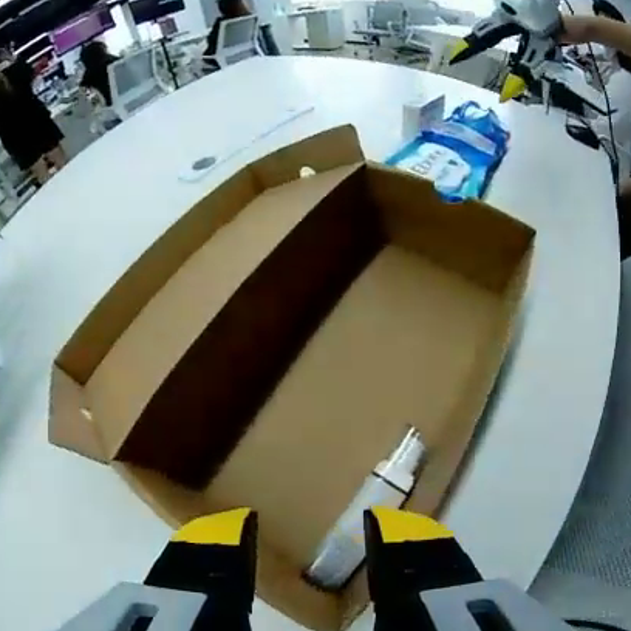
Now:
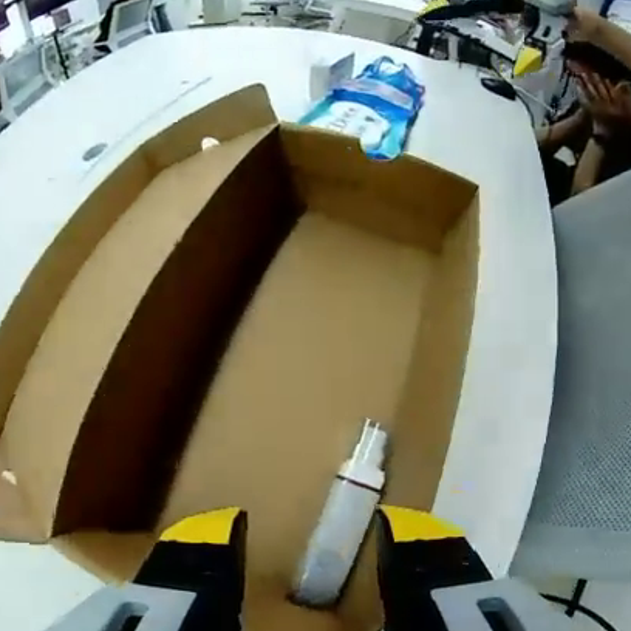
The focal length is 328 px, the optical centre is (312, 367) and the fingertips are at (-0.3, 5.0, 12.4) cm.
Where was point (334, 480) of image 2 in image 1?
[368, 476]
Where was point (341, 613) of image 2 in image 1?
[345, 596]
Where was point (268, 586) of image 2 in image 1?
[289, 563]
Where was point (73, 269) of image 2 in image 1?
[173, 267]
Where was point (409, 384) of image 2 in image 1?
[455, 405]
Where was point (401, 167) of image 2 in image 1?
[469, 210]
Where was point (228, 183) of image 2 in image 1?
[315, 212]
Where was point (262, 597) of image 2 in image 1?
[282, 573]
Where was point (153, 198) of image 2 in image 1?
[253, 215]
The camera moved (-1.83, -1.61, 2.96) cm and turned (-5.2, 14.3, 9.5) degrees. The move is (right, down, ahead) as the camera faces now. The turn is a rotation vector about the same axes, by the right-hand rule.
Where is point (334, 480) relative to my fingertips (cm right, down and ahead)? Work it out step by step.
Same point in image 1: (368, 476)
Lens distortion: small
Without the rotation = (368, 476) rotated by (5.2, -14.3, -9.5) degrees = (300, 439)
Disparity in y = 439 - 480 = -41 px
Pixels from centre = 439 - 367 = 72 px
Depth = (focal length * move down - pixels from centre * move ahead) / disparity = (328 * (-1.61) - 72 * 2.96) / (-41) = (-528.08 - 213.12) / (-41) = -741.2 / (-41) = 18.1 cm
Right of the camera ~ 1.2 cm
Down from the camera ~ 6.5 cm
Offset = (right, down, depth) - fingertips = (1.2, 6.5, 18.1) - (-0.3, 5.0, 12.4) = (1.5, 1.5, 5.7) cm
If I closed now, would that point be between the fingertips? no
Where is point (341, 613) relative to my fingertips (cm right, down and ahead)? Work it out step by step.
Same point in image 1: (345, 596)
Lens distortion: too large to triangulate
Depth by eye ~ 14.7 cm
Right of the camera ~ 1.6 cm
Down from the camera ~ 13.9 cm
Offset = (right, down, depth) - fingertips = (1.6, 13.9, 14.7) - (-0.3, 5.0, 12.4) = (1.9, 8.9, 2.3) cm
If I closed now, would that point be between the fingertips? no
